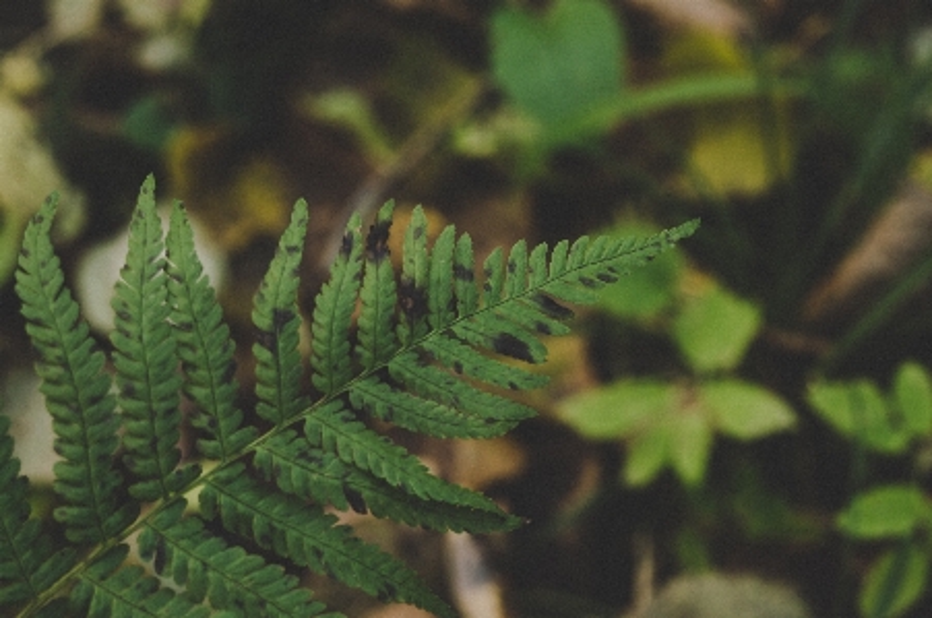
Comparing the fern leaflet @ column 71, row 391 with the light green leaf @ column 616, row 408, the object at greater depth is the light green leaf.
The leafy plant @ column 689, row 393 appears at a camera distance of 44.0 cm.
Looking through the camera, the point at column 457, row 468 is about 44.3 cm away.
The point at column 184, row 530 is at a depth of 28.5 cm.
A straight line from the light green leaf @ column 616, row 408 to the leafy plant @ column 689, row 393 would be 2.9 cm long.
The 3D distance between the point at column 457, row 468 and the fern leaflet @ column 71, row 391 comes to 19.0 cm.
